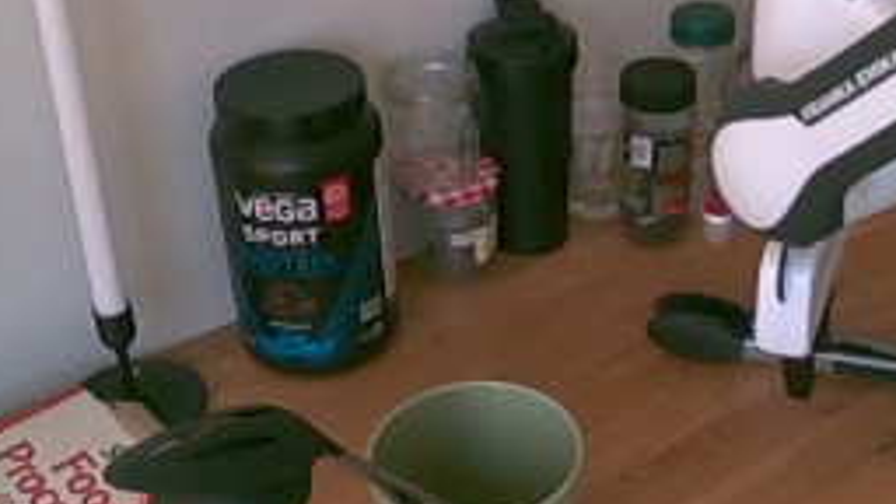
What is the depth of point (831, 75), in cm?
70.3
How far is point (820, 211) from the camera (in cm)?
75.0
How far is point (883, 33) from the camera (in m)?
0.668
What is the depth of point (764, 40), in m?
0.866
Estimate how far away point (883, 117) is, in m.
0.682
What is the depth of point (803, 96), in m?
0.724
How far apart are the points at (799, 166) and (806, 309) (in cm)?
17.8
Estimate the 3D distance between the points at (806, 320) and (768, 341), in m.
0.031
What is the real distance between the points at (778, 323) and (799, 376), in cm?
11.0
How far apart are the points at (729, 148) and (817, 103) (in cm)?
7.6
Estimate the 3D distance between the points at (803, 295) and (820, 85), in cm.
21.3
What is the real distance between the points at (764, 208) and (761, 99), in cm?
6.1
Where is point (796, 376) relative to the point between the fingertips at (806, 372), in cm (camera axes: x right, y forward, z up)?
-1.7, -4.9, 0.4
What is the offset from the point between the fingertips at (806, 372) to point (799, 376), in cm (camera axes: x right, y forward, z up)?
-1.5, -5.0, 0.4
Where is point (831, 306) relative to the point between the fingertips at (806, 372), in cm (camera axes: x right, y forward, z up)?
1.8, -0.5, 5.1
